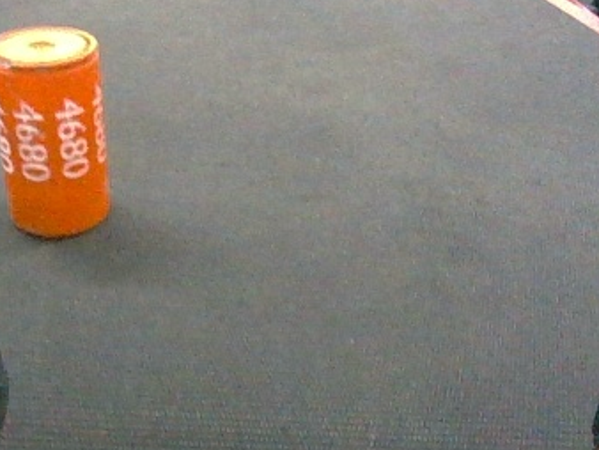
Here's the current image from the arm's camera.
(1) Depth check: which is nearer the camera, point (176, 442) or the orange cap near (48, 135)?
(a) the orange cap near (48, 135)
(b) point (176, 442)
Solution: b
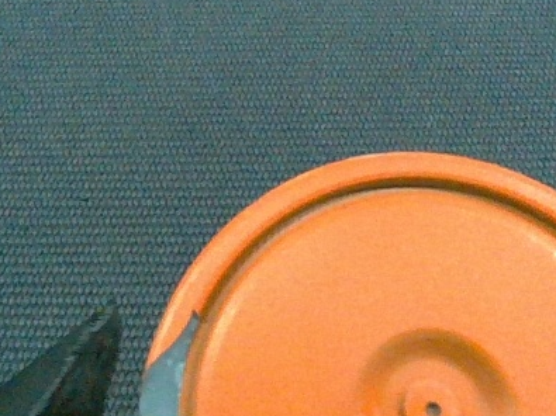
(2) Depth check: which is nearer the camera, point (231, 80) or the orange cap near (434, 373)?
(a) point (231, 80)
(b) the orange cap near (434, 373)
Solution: b
